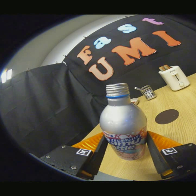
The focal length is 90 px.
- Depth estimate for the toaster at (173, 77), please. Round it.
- approximately 37 centimetres
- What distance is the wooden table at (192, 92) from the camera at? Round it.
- approximately 24 centimetres
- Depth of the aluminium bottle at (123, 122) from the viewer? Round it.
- approximately 9 centimetres
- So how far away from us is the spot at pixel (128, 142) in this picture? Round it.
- approximately 10 centimetres
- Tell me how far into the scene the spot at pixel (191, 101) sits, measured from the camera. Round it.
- approximately 21 centimetres
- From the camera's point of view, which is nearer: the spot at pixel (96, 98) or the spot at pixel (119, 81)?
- the spot at pixel (119, 81)
